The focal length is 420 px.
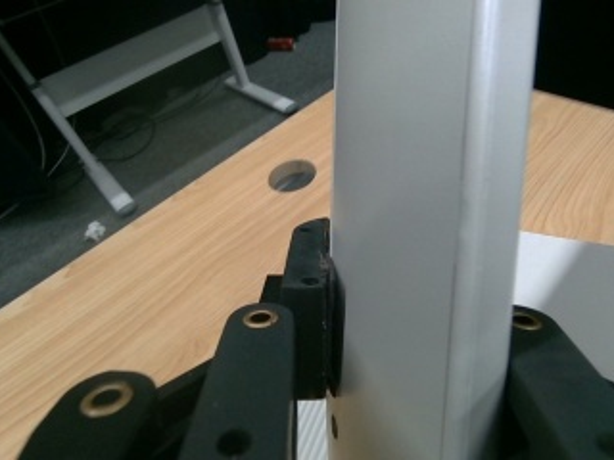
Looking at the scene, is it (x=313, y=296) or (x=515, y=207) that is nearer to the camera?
(x=515, y=207)

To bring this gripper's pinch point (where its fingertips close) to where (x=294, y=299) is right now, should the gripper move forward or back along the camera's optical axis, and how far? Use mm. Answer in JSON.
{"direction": "back", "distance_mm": 30}

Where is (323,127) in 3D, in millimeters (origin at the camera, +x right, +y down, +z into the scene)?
(19, -115, 469)

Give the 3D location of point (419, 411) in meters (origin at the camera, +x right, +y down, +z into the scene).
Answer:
(0.018, 0.029, 0.065)

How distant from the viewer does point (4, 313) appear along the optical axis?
377 mm

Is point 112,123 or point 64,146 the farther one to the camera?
point 112,123

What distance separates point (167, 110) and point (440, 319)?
83.35 inches

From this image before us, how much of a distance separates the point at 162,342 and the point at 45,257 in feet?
4.524

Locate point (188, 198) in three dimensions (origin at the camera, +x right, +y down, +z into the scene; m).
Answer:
(-0.120, -0.032, 0.433)

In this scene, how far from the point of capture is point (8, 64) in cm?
149.2

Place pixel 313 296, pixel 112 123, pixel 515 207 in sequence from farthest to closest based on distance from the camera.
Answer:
1. pixel 112 123
2. pixel 313 296
3. pixel 515 207

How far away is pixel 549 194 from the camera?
0.335 metres

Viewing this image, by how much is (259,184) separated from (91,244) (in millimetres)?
1237

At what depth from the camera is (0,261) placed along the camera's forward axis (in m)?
1.490

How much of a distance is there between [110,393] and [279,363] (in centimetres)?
2.6

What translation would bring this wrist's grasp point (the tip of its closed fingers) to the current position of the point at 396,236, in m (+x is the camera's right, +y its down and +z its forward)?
(0.000, -0.006, -0.045)

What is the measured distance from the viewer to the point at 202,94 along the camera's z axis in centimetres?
202.5

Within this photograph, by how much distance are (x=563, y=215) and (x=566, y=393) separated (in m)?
0.312

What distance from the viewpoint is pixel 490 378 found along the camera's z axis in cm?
6.0

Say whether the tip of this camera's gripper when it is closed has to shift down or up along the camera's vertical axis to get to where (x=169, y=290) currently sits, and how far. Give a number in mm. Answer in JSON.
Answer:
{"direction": "down", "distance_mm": 43}

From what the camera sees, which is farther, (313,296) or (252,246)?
(252,246)

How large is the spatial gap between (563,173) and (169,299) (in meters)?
0.350

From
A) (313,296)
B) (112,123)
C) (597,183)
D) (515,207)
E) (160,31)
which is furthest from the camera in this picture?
(112,123)

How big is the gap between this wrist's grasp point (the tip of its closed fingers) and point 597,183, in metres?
0.318

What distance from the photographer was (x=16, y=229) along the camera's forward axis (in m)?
1.601

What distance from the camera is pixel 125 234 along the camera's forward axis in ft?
1.363

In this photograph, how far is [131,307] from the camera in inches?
13.78
